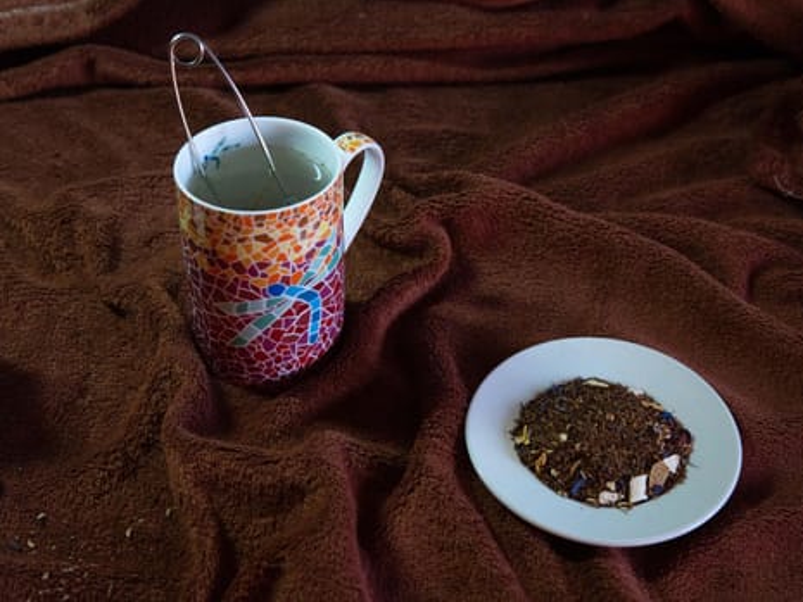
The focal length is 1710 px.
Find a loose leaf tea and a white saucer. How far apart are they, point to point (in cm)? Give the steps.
Loose leaf tea: at (601, 442), depth ≈ 82.3 cm
White saucer: at (629, 373), depth ≈ 87.6 cm
Difference across the image ≈ 3.6 cm
Depth difference = 87.6 - 82.3 = 5.3 cm
Straight-line distance = sqrt(difference across the image^2 + depth difference^2) = sqrt(3.6^2 + 5.3^2) = 6.4 cm
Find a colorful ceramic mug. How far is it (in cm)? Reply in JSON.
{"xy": [270, 249], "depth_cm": 81.0}
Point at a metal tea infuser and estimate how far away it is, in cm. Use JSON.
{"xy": [237, 95], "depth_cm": 81.0}
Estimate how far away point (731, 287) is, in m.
0.95
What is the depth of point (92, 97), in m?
1.10
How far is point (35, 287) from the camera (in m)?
0.93
